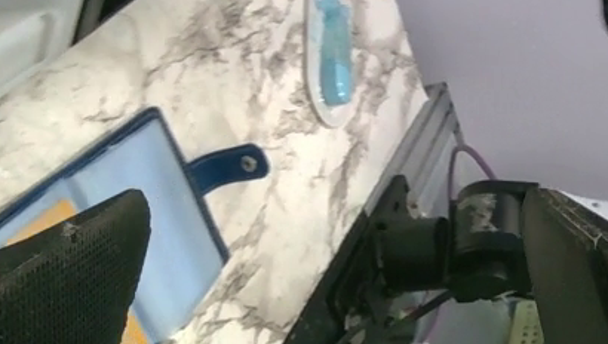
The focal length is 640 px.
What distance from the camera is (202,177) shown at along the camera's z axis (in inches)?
15.07

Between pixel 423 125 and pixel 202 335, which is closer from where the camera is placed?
pixel 202 335

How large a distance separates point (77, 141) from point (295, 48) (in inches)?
9.19

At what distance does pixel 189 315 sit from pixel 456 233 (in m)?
0.245

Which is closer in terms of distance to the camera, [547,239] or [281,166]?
[547,239]

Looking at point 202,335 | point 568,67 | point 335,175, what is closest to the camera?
point 202,335

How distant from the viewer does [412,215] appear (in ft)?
2.108

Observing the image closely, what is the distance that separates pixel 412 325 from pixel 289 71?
10.31 inches

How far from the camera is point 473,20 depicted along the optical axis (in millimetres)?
732

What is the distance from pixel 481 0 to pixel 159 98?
1.563 ft

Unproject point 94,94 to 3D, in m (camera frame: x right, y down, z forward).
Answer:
(-0.103, -0.039, 0.328)

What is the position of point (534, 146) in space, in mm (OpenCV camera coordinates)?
(290, -33, 785)

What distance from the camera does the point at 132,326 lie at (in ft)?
1.043

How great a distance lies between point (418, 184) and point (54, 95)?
1.472ft

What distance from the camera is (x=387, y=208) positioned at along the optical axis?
599 mm

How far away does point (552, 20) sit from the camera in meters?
0.696

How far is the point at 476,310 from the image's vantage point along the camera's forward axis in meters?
0.807

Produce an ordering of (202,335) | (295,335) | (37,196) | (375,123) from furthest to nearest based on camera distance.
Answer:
(375,123) > (295,335) > (202,335) > (37,196)

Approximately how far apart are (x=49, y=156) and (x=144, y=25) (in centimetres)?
10.0

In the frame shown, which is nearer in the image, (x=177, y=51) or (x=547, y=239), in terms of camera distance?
(x=547, y=239)

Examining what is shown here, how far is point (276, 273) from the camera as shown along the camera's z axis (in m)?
0.445

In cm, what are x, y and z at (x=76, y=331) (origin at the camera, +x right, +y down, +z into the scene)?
(-3.9, 2.7, 11.7)

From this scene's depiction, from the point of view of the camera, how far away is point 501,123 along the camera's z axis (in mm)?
788
